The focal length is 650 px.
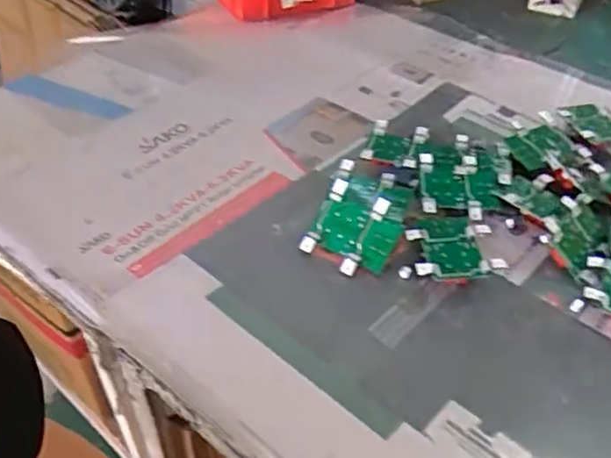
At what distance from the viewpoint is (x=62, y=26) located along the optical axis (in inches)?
66.56

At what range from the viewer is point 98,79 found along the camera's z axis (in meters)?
1.123

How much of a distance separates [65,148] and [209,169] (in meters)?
0.237

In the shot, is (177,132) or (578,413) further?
(177,132)

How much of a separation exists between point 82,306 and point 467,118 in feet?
2.196

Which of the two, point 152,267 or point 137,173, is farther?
point 137,173

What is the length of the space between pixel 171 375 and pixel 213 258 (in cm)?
19.6

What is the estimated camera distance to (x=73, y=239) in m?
0.901

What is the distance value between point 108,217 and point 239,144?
0.234m

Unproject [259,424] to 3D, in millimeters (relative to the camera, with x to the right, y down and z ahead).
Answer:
(-47, 201, 670)

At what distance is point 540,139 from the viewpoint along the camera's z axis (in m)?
0.992

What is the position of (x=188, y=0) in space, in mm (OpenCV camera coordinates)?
(-258, -504, 1443)

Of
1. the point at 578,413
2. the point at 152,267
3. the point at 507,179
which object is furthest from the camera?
the point at 507,179

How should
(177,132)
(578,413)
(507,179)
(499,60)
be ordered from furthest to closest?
(499,60), (177,132), (507,179), (578,413)

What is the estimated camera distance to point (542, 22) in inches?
52.70

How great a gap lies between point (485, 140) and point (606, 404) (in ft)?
1.596

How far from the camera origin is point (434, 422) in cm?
67.9

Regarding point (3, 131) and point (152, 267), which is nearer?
point (152, 267)

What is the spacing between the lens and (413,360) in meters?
0.738

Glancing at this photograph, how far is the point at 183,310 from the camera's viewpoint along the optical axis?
792mm

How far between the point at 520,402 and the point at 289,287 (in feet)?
1.011

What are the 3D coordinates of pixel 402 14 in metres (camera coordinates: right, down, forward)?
(0.201, -0.445, 1.335)

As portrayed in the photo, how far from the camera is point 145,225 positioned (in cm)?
90.7
